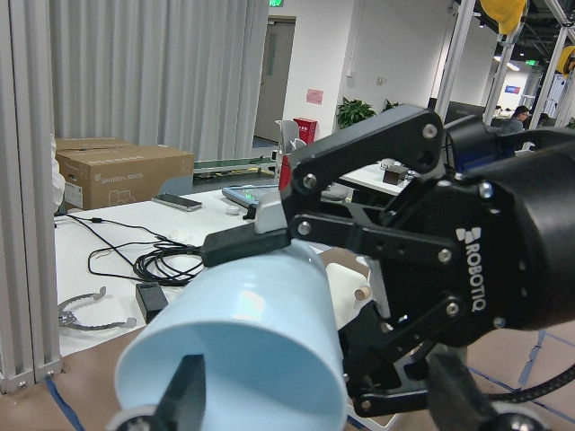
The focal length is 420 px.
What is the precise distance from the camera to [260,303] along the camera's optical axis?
13.8cm

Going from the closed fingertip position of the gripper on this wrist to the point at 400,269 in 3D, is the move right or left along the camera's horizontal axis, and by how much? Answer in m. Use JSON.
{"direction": "right", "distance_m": 0.034}

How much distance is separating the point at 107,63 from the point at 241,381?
12.459 ft

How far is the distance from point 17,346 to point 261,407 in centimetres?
44.0

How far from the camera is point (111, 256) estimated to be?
1003 mm

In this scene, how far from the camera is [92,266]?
0.943m

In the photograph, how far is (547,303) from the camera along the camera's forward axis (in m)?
0.158

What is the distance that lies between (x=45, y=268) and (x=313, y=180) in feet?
1.375

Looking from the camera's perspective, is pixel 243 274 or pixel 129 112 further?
pixel 129 112

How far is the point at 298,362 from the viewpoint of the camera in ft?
0.459

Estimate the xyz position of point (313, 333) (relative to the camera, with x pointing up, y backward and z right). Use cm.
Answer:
(-3.8, -13.7, 0.8)

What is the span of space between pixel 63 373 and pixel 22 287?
140 mm

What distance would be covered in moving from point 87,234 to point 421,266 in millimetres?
1092

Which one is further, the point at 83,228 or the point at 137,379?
the point at 83,228

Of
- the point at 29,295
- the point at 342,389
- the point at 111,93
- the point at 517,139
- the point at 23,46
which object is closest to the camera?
the point at 342,389

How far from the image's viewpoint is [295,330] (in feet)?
0.431

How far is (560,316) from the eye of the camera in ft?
0.533

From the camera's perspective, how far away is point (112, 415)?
0.479 metres

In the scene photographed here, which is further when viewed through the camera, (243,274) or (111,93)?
(111,93)

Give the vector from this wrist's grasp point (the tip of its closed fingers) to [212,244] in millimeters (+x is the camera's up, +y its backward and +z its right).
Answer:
(46, -14, -45)

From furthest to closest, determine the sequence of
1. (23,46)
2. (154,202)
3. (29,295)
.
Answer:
(154,202)
(29,295)
(23,46)

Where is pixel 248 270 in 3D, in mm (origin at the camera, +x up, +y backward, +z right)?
(-21, -160, -16)

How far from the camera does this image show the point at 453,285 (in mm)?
179

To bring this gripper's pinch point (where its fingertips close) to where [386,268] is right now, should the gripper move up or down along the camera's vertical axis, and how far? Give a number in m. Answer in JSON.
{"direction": "up", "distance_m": 0.036}

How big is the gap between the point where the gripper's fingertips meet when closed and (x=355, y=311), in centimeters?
35.3

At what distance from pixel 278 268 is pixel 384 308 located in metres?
0.055

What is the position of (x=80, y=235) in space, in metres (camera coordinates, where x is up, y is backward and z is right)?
(-0.048, -1.083, -0.544)
